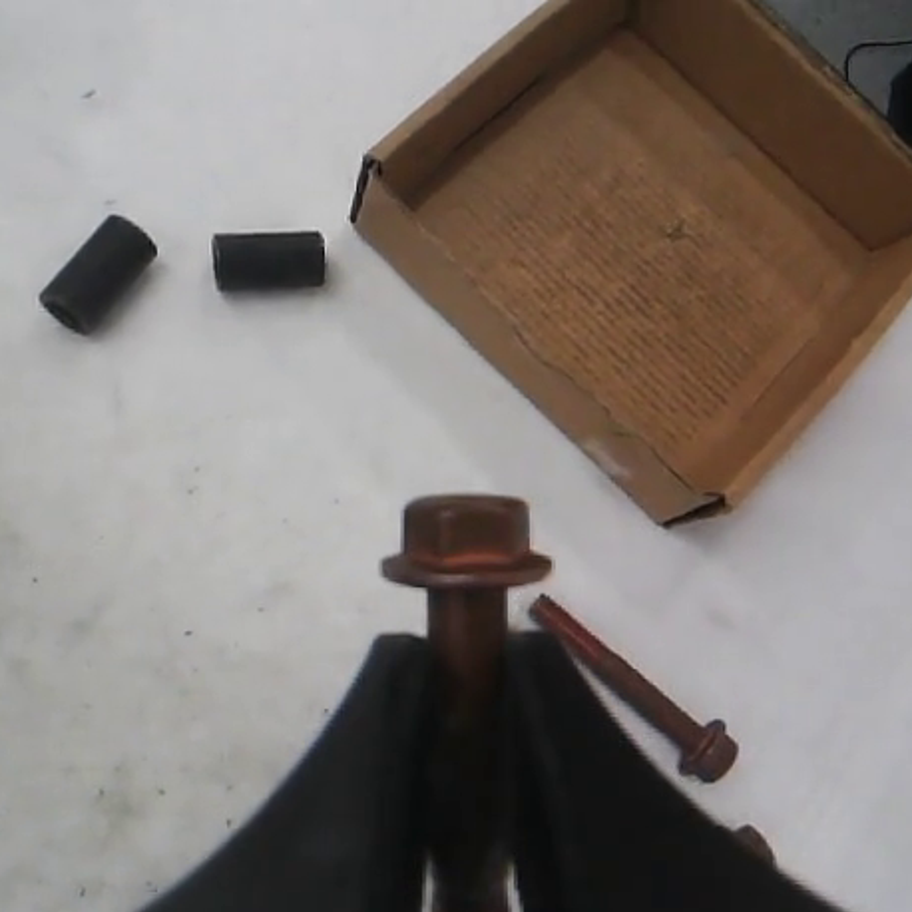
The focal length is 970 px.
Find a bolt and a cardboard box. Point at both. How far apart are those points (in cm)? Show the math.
Bolt: pixel (709, 751), depth ~ 29.3 cm
Cardboard box: pixel (648, 204), depth ~ 36.1 cm
Difference across the image ~ 18.0 cm
Depth difference = 36.1 - 29.3 = 6.8 cm
Straight-line distance = sqrt(difference across the image**2 + depth difference**2) = sqrt(18.0**2 + 6.8**2) = 19.2 cm
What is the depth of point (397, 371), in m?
0.32
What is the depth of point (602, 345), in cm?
33.9
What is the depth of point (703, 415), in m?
0.34
